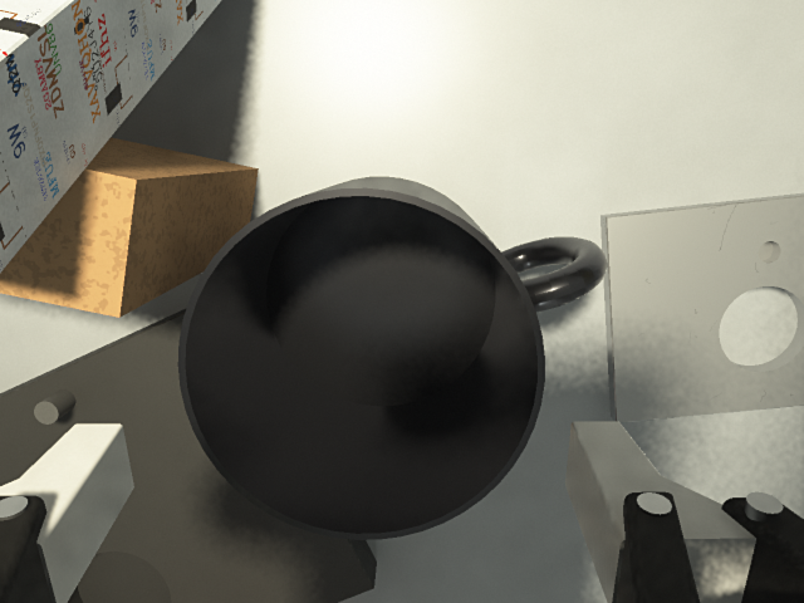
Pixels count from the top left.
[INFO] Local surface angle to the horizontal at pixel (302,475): 90 degrees
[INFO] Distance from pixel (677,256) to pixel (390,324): 118 mm
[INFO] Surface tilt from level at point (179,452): 0 degrees
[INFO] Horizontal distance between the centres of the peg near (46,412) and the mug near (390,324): 133 mm
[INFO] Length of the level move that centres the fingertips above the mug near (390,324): 6 mm
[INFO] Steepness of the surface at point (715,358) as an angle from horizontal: 0 degrees
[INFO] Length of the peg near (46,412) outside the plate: 14 mm
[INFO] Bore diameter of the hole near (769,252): 9 mm
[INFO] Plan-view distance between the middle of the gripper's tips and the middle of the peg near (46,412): 138 mm
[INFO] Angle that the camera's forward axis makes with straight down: 12 degrees
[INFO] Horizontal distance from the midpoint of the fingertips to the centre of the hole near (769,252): 151 mm
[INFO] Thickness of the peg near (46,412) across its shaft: 9 mm
